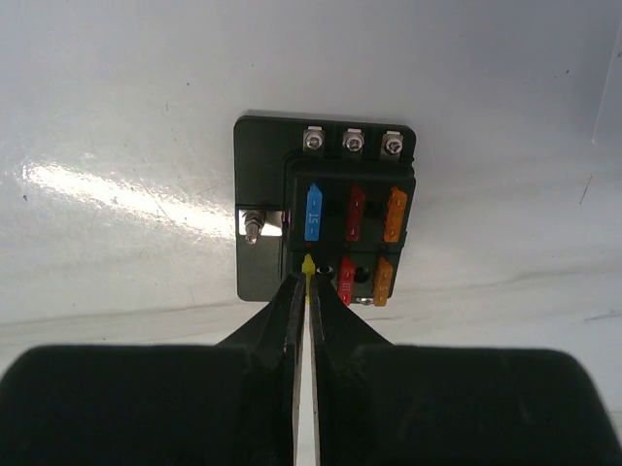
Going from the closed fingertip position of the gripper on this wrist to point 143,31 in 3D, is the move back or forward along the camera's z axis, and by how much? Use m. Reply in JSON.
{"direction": "back", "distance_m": 0.021}

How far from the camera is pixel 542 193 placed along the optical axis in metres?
0.17

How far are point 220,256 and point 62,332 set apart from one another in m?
0.09

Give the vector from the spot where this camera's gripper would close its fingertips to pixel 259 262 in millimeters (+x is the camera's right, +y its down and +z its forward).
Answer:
(-19, -6, 23)

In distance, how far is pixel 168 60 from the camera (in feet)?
0.43

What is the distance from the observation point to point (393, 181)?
0.14m

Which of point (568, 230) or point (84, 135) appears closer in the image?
point (84, 135)

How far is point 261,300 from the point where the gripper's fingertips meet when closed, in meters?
0.04

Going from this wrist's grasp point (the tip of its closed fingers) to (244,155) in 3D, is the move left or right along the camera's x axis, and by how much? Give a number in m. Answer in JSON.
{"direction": "left", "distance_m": 0.021}

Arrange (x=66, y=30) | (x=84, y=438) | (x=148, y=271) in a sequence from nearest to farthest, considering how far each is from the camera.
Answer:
1. (x=84, y=438)
2. (x=66, y=30)
3. (x=148, y=271)

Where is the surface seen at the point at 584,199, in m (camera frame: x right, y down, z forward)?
(0.121, -0.016, 0.169)

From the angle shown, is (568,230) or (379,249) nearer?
(379,249)

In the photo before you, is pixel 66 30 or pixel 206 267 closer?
pixel 66 30

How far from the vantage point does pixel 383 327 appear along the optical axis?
0.20 meters

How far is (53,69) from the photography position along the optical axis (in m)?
0.13

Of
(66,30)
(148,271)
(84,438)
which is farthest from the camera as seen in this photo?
(148,271)

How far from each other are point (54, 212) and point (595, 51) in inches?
8.67

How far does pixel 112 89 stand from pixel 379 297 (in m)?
0.13

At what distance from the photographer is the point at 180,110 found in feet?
0.46

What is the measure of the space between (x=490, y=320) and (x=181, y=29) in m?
0.20

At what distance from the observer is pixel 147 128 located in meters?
0.14

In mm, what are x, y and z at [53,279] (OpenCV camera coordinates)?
(-119, 20, 174)

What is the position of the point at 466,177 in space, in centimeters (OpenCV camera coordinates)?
(6.4, -2.5, 16.1)

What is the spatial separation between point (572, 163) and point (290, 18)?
0.13 metres

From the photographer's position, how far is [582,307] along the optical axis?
0.20m

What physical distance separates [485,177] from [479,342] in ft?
0.32

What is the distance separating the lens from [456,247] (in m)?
0.18
